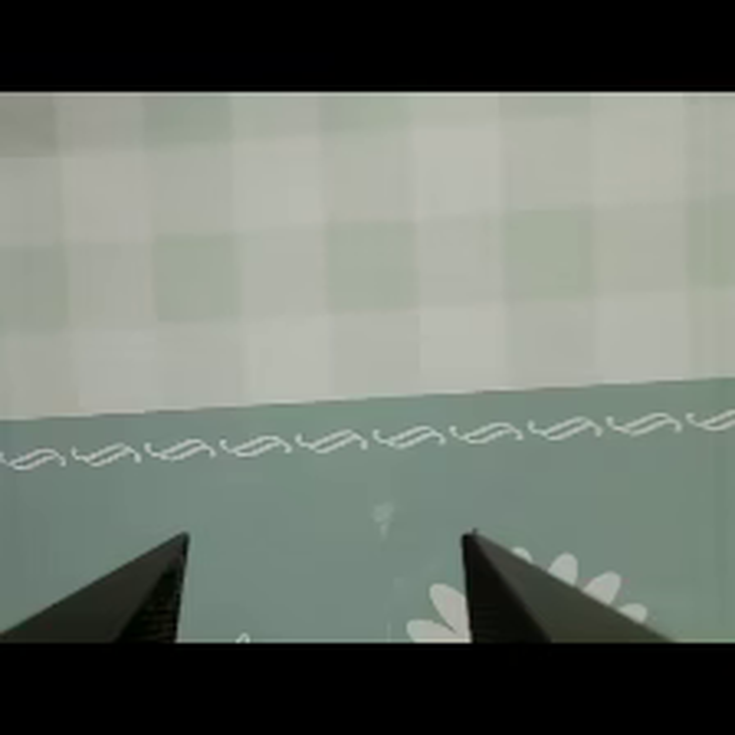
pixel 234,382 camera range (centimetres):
34.9
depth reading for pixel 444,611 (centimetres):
35.1
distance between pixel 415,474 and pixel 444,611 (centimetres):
6.6
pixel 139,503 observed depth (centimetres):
35.5
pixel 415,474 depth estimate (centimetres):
34.8
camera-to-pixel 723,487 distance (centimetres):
34.1
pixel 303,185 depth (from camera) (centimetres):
34.0
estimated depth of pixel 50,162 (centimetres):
34.5
